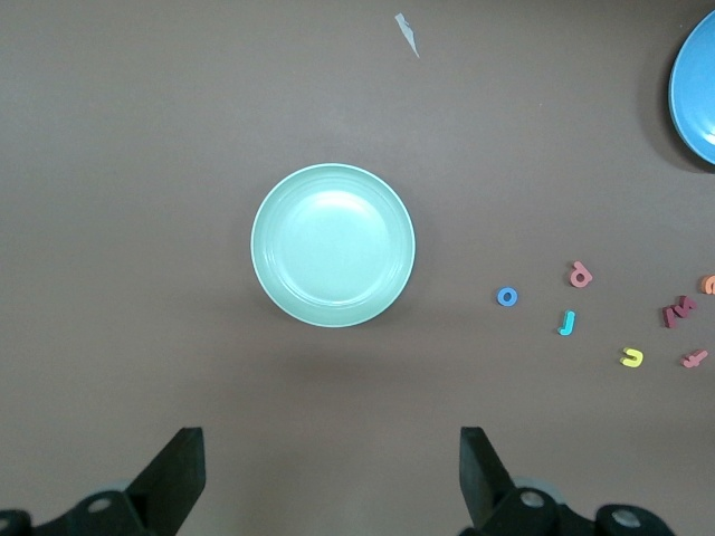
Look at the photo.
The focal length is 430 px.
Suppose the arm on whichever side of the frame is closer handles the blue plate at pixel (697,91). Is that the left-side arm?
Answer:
no
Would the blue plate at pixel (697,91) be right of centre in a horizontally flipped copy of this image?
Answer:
no
